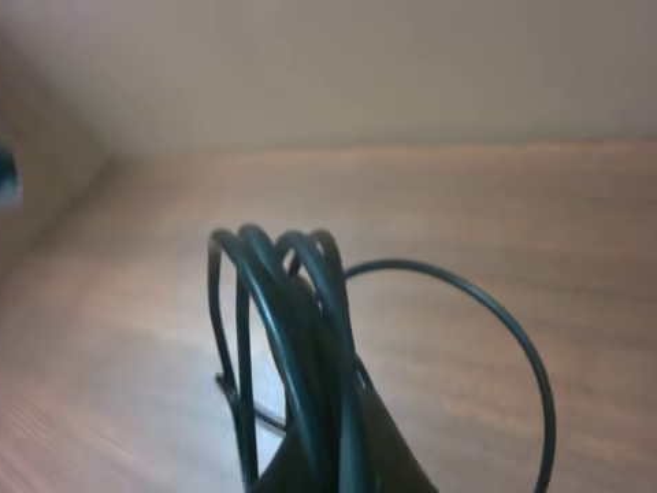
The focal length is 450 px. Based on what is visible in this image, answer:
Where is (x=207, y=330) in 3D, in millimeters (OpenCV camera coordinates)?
(-155, 108, 578)

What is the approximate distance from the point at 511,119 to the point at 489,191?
0.118 meters

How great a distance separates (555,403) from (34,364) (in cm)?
68.4

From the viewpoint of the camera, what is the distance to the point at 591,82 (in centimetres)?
51.1

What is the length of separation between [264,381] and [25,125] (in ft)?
2.538

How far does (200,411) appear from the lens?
50.3 cm

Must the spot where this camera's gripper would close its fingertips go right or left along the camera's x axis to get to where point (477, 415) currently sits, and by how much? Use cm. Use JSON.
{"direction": "right", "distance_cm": 13.0}

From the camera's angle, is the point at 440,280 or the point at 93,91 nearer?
the point at 440,280

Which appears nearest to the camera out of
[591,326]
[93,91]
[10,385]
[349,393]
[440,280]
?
[349,393]

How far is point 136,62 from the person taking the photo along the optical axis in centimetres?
79.2

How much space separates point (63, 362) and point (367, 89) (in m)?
0.583

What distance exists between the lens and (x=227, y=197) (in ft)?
2.478

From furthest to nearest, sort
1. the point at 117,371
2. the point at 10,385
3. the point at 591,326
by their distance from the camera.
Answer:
the point at 10,385, the point at 117,371, the point at 591,326

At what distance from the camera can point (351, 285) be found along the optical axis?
53.9 centimetres

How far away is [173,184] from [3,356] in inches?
15.12

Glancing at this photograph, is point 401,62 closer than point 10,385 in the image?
Yes

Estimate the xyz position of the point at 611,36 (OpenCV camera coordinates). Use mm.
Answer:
(308, -228, 464)

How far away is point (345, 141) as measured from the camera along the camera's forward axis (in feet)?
2.418

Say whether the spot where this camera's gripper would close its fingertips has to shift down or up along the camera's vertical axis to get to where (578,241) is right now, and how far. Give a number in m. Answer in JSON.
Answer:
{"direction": "up", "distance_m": 0.040}

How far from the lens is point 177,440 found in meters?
0.490

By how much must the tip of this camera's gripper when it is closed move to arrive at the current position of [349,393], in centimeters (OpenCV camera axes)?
(0.0, -0.9, -1.7)

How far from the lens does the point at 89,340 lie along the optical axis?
2.125ft

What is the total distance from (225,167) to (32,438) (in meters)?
0.496

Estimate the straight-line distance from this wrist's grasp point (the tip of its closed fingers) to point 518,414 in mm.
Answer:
348

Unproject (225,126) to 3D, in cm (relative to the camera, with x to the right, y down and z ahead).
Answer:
(-19.1, -22.4, 83.6)

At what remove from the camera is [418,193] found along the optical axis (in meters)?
0.599

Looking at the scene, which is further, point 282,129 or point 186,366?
point 282,129
